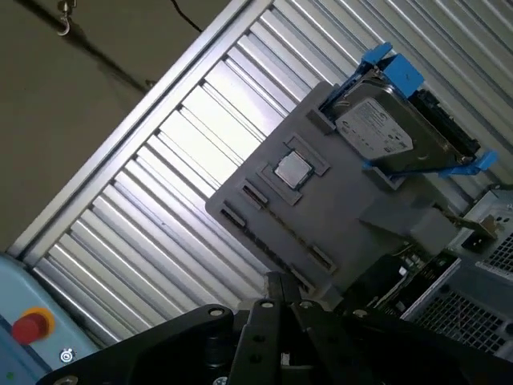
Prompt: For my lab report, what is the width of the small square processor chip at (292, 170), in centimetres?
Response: Around 3.5cm across.

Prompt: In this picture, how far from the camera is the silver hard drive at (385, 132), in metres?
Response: It's about 0.278m away.

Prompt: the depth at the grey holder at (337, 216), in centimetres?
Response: About 37.4cm from the camera.

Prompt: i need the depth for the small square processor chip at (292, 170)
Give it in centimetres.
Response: The camera is 35.9cm from the small square processor chip at (292, 170).

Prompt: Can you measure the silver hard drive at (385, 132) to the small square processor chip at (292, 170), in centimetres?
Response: Around 11.1cm.

